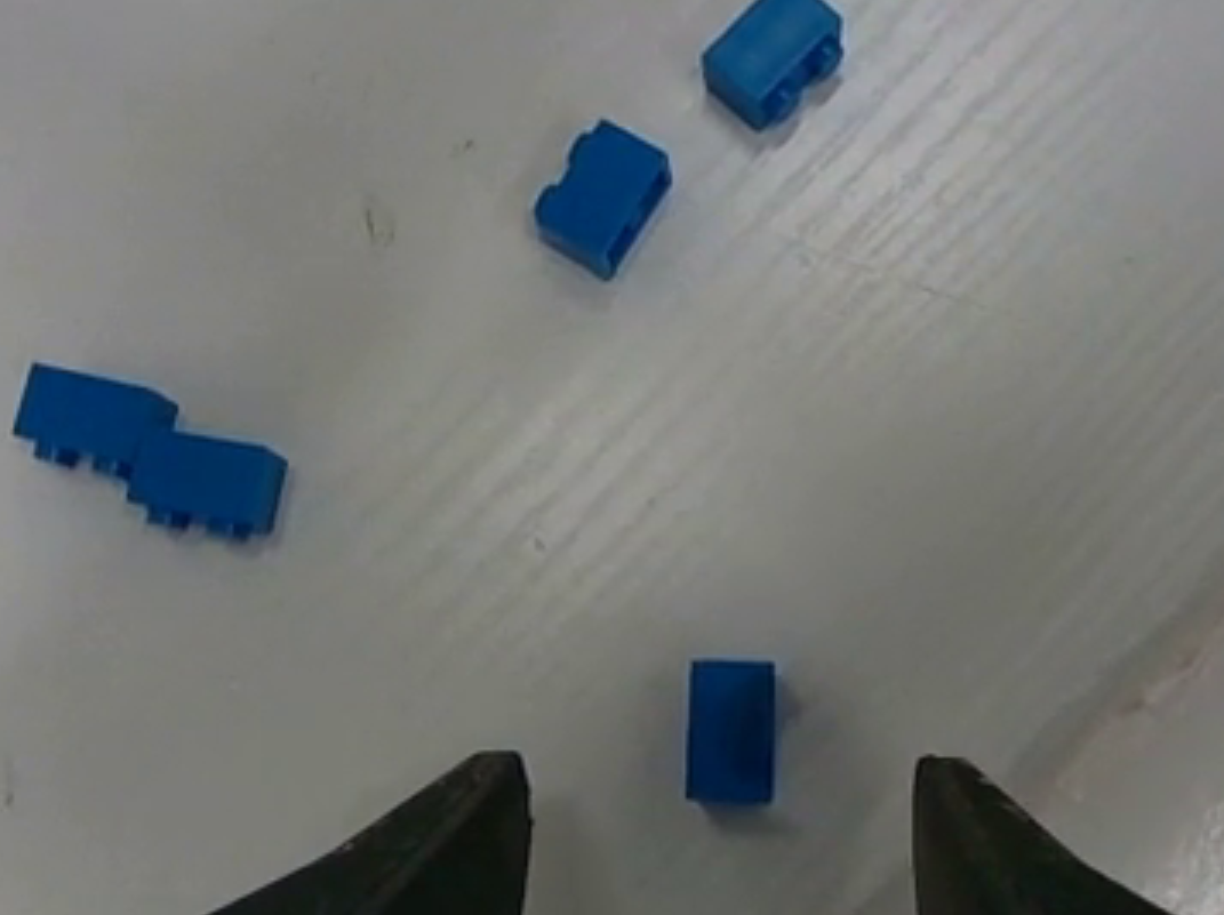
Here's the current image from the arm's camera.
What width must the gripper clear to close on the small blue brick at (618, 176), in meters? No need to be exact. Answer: 0.01 meters.
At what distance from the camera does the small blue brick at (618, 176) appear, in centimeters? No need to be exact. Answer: 16 centimeters.
